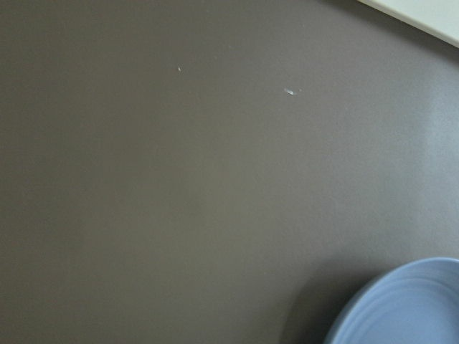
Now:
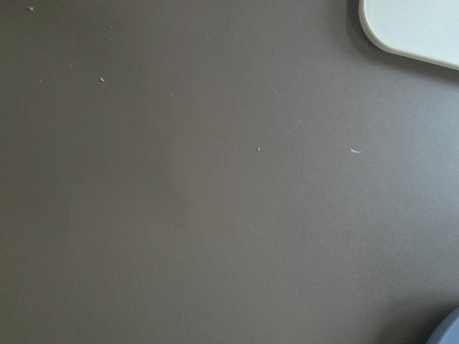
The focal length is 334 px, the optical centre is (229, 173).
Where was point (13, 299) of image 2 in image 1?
out of view
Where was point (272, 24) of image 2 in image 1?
out of view
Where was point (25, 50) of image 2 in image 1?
out of view
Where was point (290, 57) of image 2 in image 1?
out of view
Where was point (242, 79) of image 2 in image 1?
[186, 10]
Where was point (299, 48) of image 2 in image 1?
out of view
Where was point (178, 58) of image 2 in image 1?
out of view
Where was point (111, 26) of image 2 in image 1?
out of view
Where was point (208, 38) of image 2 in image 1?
out of view
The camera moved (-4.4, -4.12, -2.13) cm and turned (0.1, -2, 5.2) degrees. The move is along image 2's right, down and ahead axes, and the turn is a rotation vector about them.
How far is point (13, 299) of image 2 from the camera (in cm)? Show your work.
In image 1: out of view, so can't triangulate
Depth by eye ≈ 21.5 cm
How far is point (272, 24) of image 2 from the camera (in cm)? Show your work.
In image 1: out of view, so can't triangulate
Depth by eye ≈ 27.7 cm
